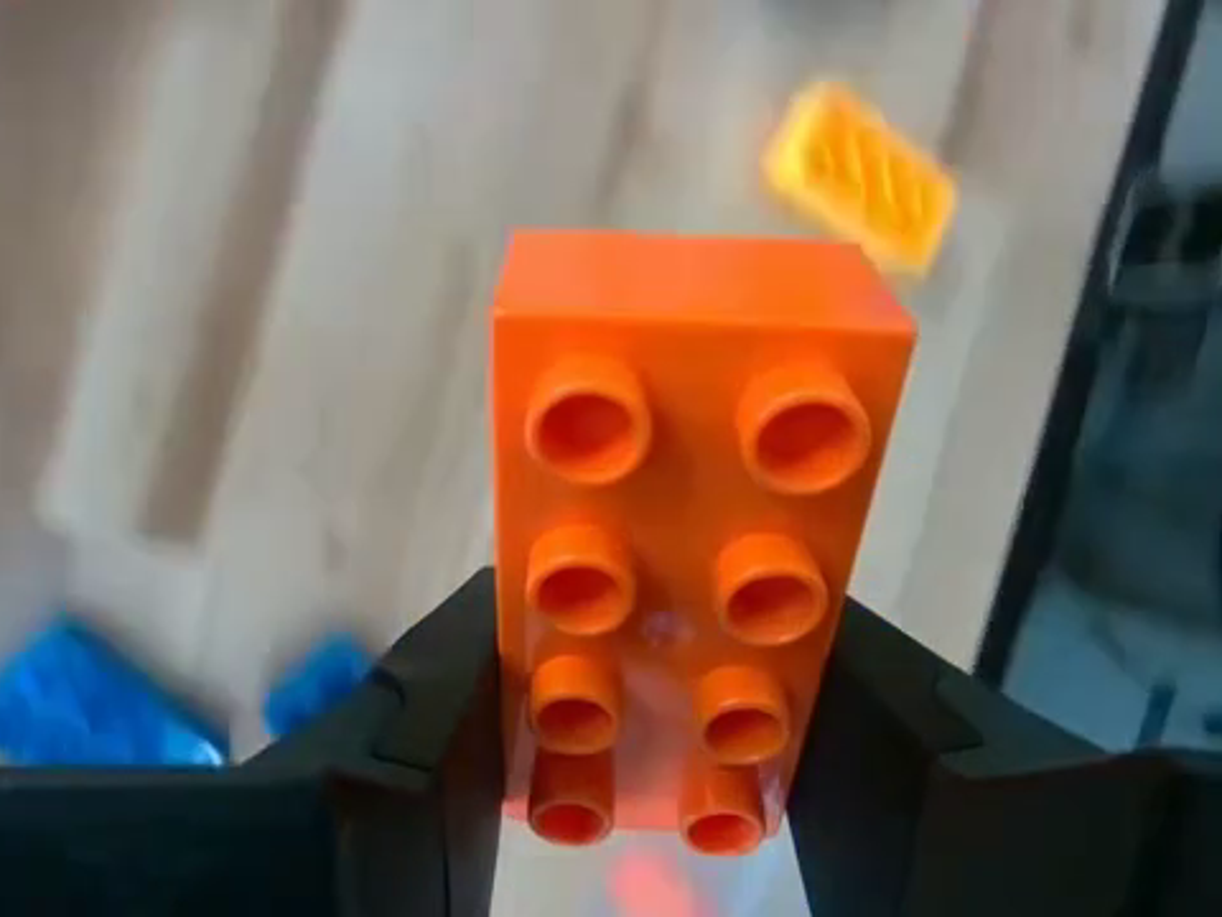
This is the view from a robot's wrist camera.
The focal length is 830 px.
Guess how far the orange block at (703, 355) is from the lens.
0.064 m
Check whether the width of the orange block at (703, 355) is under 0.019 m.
Nope
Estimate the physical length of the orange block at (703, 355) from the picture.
0.062 m
